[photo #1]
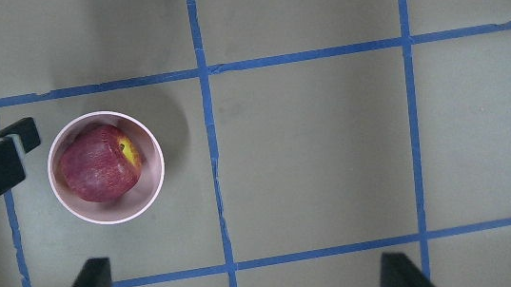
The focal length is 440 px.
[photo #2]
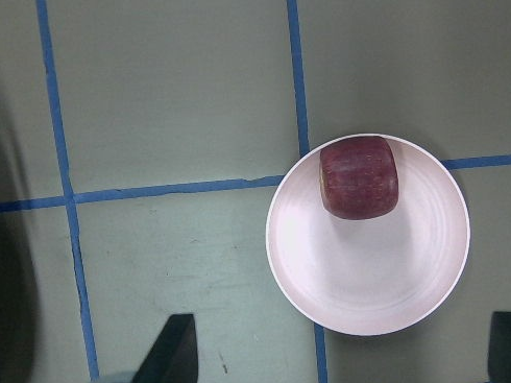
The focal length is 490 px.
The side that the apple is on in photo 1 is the left.
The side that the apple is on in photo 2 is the right.
